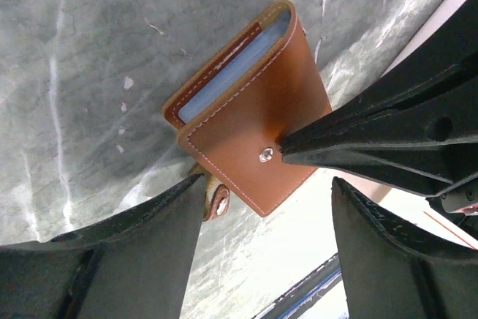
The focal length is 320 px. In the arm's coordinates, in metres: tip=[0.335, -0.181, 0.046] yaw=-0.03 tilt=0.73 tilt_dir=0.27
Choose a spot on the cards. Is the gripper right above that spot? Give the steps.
Cards: at (236, 65)
Spot straight below the gripper: (249, 165)
Gap right in the picture: about 0.005 m, after correcting for the viewing angle (in raw pixels, the point is left of the landing spot)
Gap up in the picture: about 0.048 m
Picture right, in the arm's axes = (cos(yaw), sin(yaw)) = (cos(-0.03), sin(-0.03)) = (1.000, -0.030)
Picture up, in the arm's axes = (-sin(yaw), cos(yaw)) = (0.030, 1.000)
Move = gap right * picture right + gap up * picture up = 0.005 * (1.000, -0.030) + 0.048 * (0.030, 1.000) = (0.006, 0.048) m
Goal = tip + move = (0.335, -0.181) + (0.006, 0.048) = (0.341, -0.133) m
Length of the move = sqrt(0.006^2 + 0.048^2) = 0.048 m
Lined up (within 0.02 m)? 0.048 >= 0.02, so no
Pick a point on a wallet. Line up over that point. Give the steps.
Wallet: at (257, 132)
Spot straight below the gripper: (249, 165)
Gap right in the picture: about 0.006 m
Gap up in the picture: about 0.017 m
Picture right, in the arm's axes = (cos(yaw), sin(yaw)) = (cos(-0.03), sin(-0.03)) = (1.000, -0.030)
Picture up, in the arm's axes = (-sin(yaw), cos(yaw)) = (0.030, 1.000)
Move = gap right * picture right + gap up * picture up = 0.006 * (1.000, -0.030) + 0.017 * (0.030, 1.000) = (0.007, 0.017) m
Goal = tip + move = (0.335, -0.181) + (0.007, 0.017) = (0.342, -0.164) m
Length of the move = sqrt(0.007^2 + 0.017^2) = 0.018 m
Lined up already (within 0.02 m)? 0.018 < 0.02, so yes
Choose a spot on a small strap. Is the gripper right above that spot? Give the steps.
Small strap: at (215, 201)
Spot straight below the gripper: (249, 165)
Gap right in the picture: about -0.018 m
Gap up in the picture: about -0.018 m
Picture right, in the arm's axes = (cos(yaw), sin(yaw)) = (cos(-0.03), sin(-0.03)) = (1.000, -0.030)
Picture up, in the arm's axes = (-sin(yaw), cos(yaw)) = (0.030, 1.000)
Move = gap right * picture right + gap up * picture up = -0.018 * (1.000, -0.030) + (-0.018) * (0.030, 1.000) = (-0.019, -0.017) m
Goal = tip + move = (0.335, -0.181) + (-0.019, -0.017) = (0.316, -0.198) m
Length of the move = sqrt((-0.019)^2 + (-0.017)^2) = 0.025 m
Lined up (within 0.02 m)? 0.025 >= 0.02, so no
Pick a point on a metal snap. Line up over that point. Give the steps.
Metal snap: at (264, 155)
Spot straight below the gripper: (249, 165)
Gap right in the picture: about 0.010 m
Gap up in the picture: about 0.000 m
Picture right, in the arm's axes = (cos(yaw), sin(yaw)) = (cos(-0.03), sin(-0.03)) = (1.000, -0.030)
Picture up, in the arm's axes = (-sin(yaw), cos(yaw)) = (0.030, 1.000)
Move = gap right * picture right + gap up * picture up = 0.010 * (1.000, -0.030) + 0.000 * (0.030, 1.000) = (0.010, 0.000) m
Goal = tip + move = (0.335, -0.181) + (0.010, 0.000) = (0.345, -0.181) m
Length of the move = sqrt(0.010^2 + 0.000^2) = 0.010 m
Lined up already (within 0.02 m)? 0.010 < 0.02, so yes
